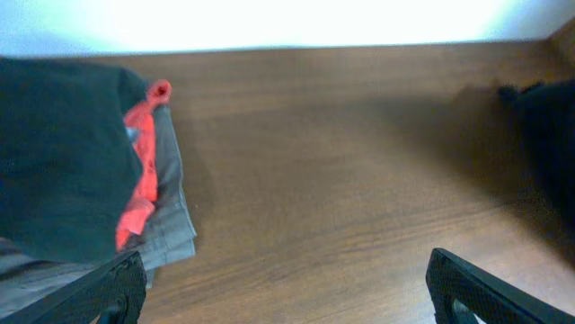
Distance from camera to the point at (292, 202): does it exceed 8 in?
Yep
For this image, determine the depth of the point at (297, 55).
About 23.2 in
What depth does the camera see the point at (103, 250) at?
About 11.6 in
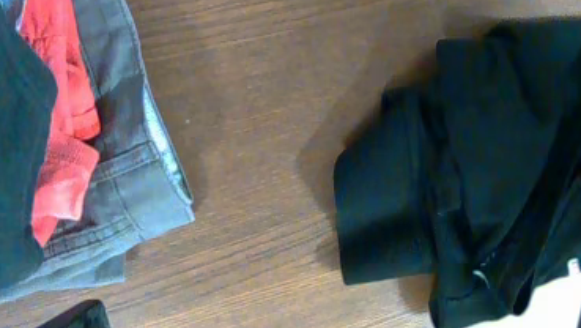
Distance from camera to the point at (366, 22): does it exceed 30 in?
Nope
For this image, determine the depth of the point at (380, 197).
About 13.9 in
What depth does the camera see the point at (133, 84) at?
About 12.7 in
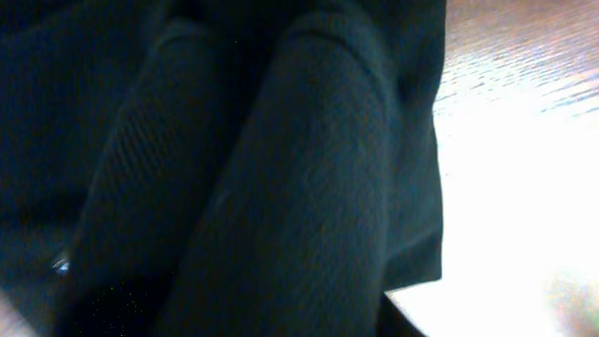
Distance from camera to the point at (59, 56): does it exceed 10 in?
Nope
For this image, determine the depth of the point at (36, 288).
About 6.8 in
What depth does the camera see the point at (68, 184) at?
About 6.2 in
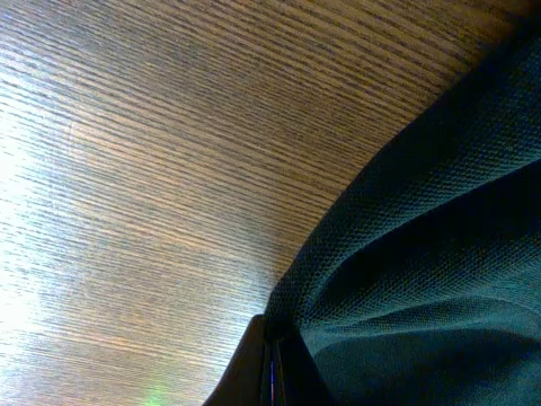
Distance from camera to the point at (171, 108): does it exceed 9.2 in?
Nope
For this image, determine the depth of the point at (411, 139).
About 4.4 in
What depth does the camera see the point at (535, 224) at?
About 4.7 in
